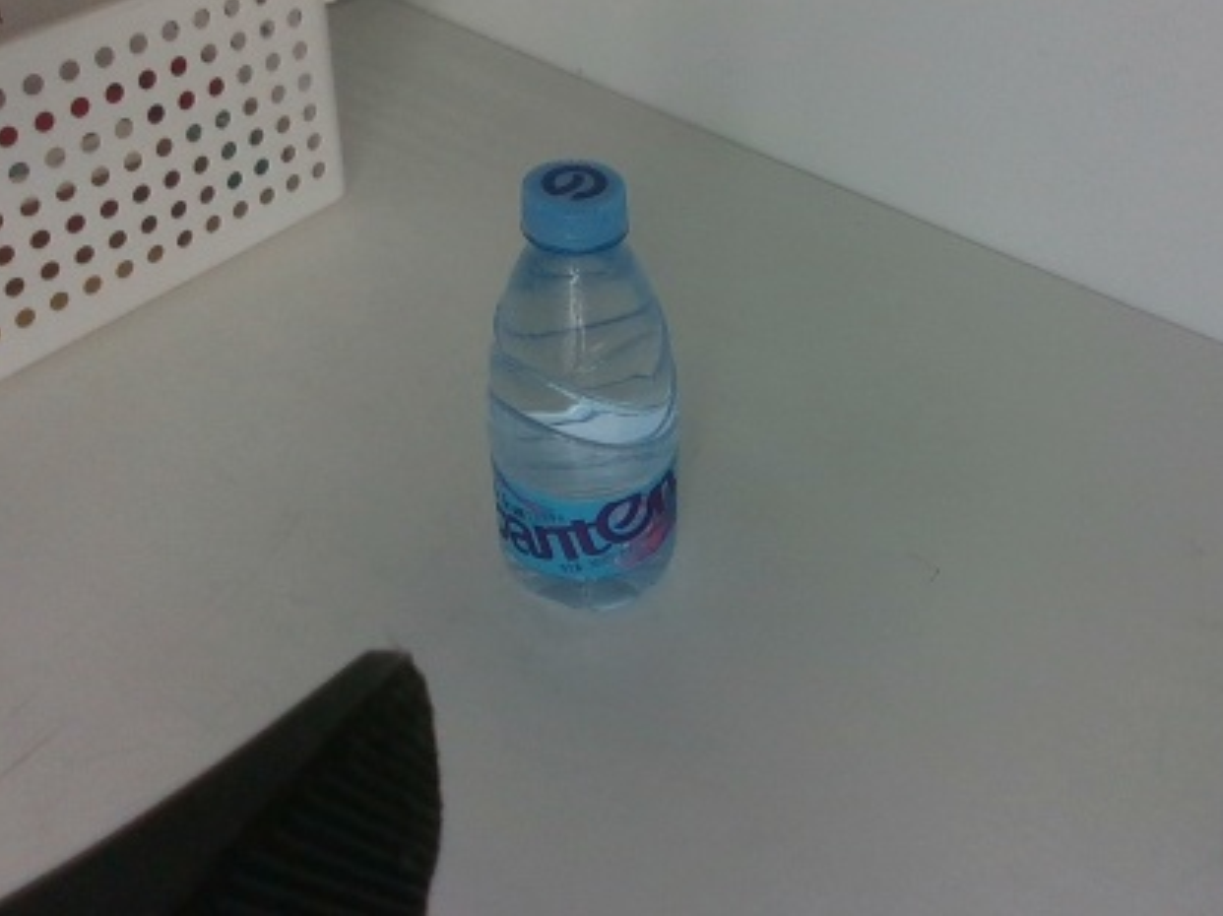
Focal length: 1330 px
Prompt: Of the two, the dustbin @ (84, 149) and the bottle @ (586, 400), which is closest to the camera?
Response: Going with the bottle.

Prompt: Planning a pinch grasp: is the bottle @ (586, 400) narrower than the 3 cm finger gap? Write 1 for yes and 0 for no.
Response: 0

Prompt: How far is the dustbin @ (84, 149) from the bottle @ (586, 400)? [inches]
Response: Roughly 10 in in a straight line.

